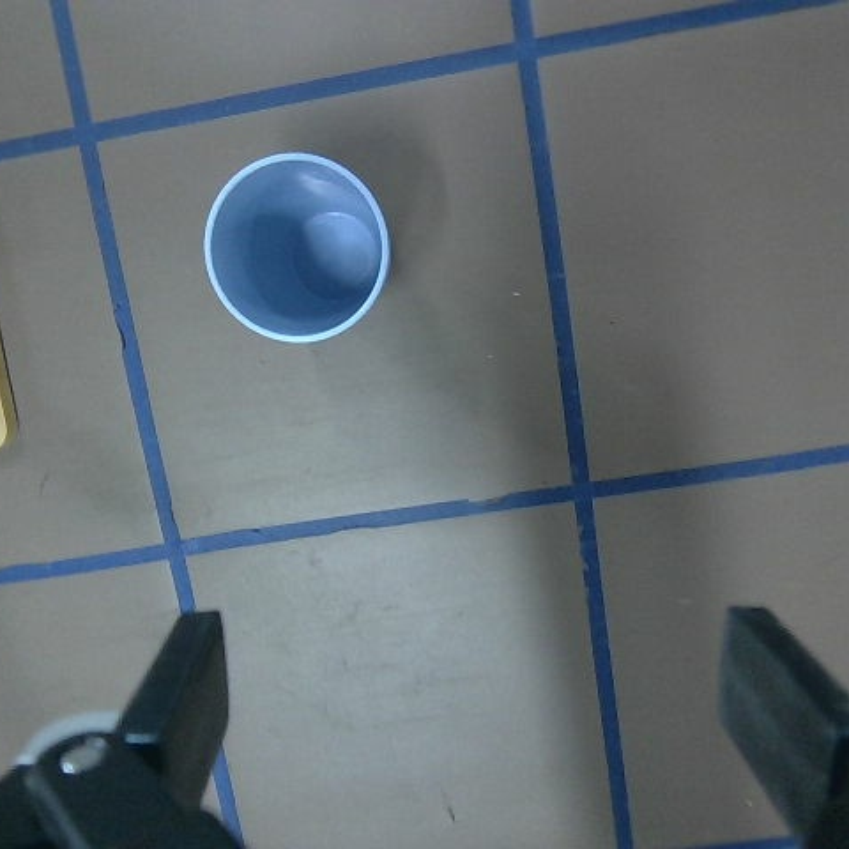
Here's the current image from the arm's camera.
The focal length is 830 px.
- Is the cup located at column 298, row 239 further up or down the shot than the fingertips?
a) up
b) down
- a
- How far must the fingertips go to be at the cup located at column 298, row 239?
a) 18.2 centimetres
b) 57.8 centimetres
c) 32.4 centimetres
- c
